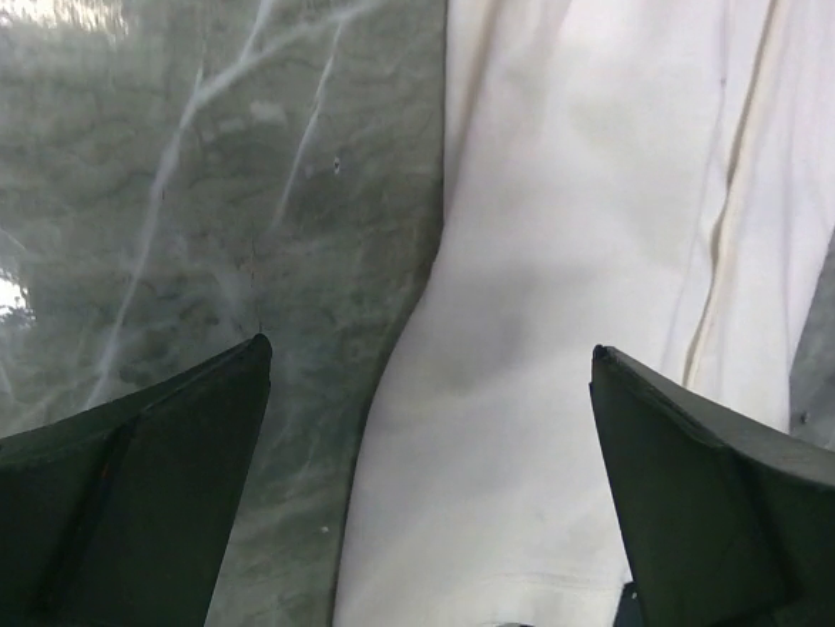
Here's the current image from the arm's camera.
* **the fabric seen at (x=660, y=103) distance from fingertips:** 13.0 centimeters
